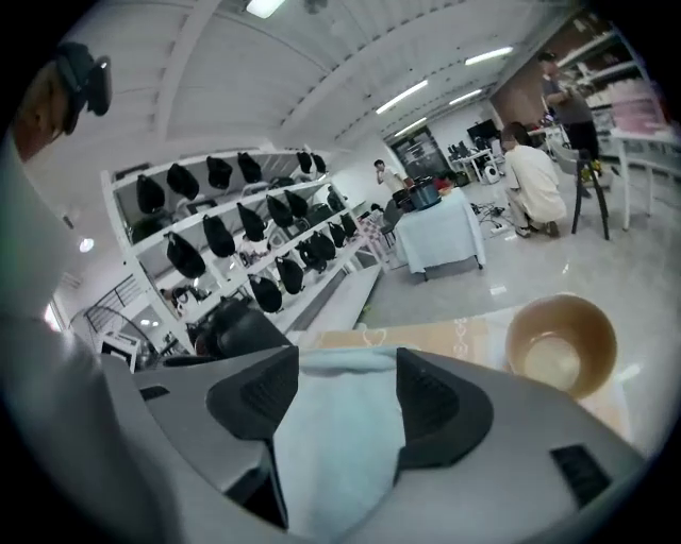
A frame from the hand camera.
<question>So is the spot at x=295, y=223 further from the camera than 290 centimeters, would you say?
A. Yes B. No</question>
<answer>B</answer>
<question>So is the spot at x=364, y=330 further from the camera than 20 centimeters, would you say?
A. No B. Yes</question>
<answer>B</answer>
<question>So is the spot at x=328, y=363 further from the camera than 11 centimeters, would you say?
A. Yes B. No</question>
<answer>A</answer>
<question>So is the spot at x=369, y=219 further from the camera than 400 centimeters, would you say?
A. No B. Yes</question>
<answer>A</answer>
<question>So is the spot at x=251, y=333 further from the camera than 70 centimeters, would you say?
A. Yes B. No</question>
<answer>B</answer>
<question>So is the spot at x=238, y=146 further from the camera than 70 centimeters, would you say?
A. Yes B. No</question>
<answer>A</answer>
